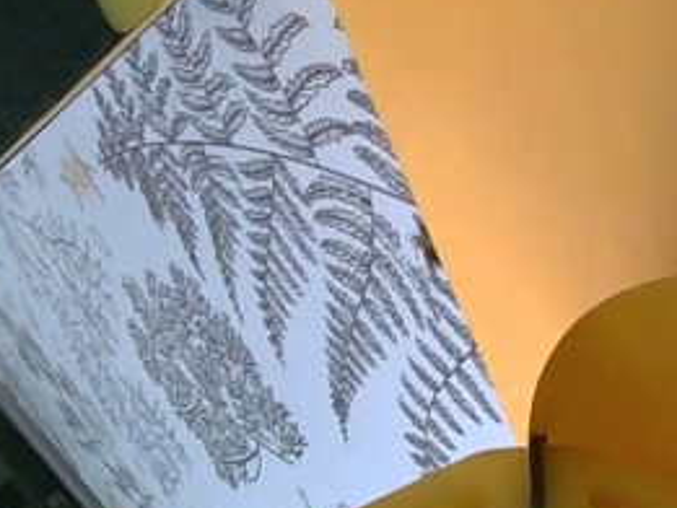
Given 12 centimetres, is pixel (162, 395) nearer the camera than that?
Nope.
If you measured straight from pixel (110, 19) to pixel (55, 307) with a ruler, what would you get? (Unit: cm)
24.0
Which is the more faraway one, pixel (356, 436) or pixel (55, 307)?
pixel (55, 307)
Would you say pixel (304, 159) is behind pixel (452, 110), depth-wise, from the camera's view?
Yep.
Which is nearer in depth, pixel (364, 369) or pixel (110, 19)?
pixel (110, 19)
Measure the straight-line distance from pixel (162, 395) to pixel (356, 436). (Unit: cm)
9.4
